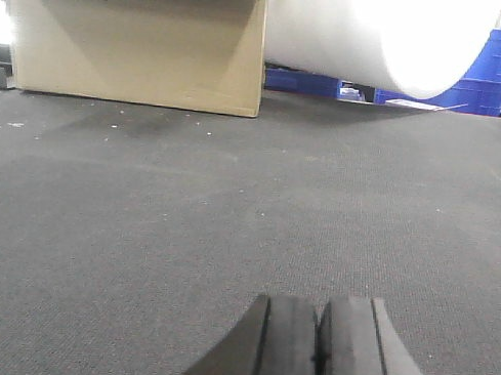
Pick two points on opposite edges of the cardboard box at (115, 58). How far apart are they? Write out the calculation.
Real size: about 44.3 cm
Opposite edges: (13, 58), (262, 58)
Size in pixels = 262 - 13 = 249 px
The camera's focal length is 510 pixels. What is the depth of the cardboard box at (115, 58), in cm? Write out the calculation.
Distance from the camera = focal length * real size / size in pixels = 510 * 44.3 / 249 = 90.7 cm
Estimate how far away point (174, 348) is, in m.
0.319
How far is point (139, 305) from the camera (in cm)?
35.9
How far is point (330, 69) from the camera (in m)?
1.164
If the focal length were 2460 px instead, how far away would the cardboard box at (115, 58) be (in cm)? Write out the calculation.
Distance from the camera = focal length * real size / size in pixels = 2460 * 44.3 / 249 = 437.7 cm
